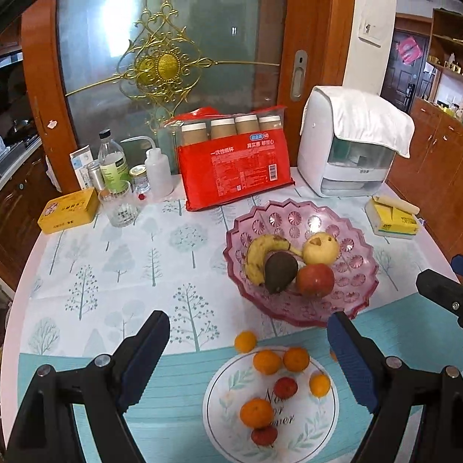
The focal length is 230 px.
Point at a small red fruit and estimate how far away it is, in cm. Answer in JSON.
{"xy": [285, 386], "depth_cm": 28.0}
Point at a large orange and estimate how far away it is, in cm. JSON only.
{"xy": [256, 414], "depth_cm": 24.6}
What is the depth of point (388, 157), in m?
0.519
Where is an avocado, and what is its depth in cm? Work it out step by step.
Position in the image: (281, 268)
Edges: (265, 287), (292, 255)
Apparent size = √((292 - 265)² + (287 - 255)²) = 42 px
Physical size ≈ 7.2 cm
Depth = focal length · physical size / apparent size = 230 · 7.2 / 42 = 39.4 cm
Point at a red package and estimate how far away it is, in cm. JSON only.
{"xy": [221, 171], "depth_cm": 48.7}
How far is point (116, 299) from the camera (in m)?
0.377
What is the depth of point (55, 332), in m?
0.313
